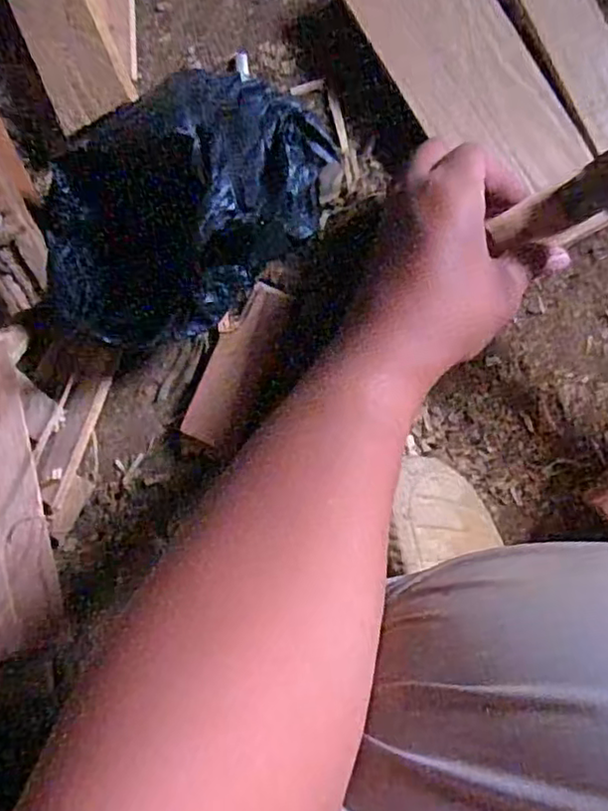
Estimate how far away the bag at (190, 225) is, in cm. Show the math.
Edge pixels: (42, 203), (324, 205)
True size ≈ 17.8 cm
Apparent size = √((324 - 42)² + (205 - 203)²) = 282 px
Focal length ≈ 640 px
Distance = focal length × true size / apparent size = 640 × 17.8 / 282 = 40.4 cm
